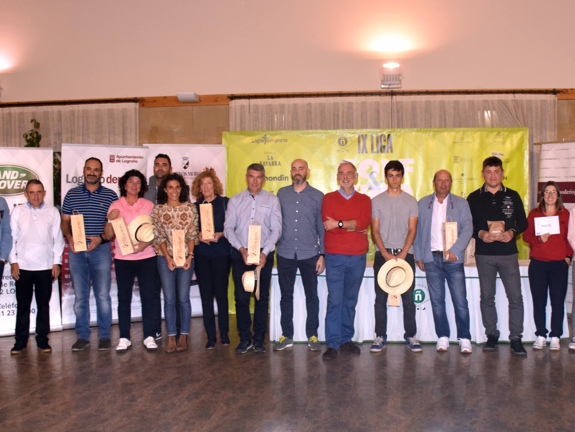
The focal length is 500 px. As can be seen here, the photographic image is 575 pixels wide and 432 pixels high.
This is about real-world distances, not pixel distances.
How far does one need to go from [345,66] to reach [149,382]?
4992 millimetres

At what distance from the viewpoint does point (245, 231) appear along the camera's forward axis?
166 inches

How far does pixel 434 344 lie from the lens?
4.42m

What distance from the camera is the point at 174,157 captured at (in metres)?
6.04

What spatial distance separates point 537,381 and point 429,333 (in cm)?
114

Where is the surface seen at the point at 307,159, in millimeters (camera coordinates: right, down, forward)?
(251, -701, 6194)

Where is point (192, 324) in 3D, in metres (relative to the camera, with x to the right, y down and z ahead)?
(-1.03, 1.19, 5.53)

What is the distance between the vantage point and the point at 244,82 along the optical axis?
7.13m

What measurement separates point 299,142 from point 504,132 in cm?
253

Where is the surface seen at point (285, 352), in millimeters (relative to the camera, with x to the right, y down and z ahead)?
(-13, 1178, 4298)

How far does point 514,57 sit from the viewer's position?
21.8 ft

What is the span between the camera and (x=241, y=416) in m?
3.00

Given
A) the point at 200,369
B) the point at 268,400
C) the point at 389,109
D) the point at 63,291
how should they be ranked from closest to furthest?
the point at 268,400 → the point at 200,369 → the point at 63,291 → the point at 389,109

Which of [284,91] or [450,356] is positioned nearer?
[450,356]

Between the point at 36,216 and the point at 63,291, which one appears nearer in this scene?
the point at 36,216

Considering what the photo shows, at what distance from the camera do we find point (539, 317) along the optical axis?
4130mm

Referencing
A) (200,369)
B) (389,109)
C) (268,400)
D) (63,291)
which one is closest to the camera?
(268,400)

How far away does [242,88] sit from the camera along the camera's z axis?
7.14 metres

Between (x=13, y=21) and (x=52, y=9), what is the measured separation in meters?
0.63

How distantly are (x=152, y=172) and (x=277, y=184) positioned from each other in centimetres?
150

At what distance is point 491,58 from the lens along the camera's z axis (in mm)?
6678

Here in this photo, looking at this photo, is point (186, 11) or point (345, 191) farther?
point (186, 11)

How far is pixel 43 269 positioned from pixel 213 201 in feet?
5.34
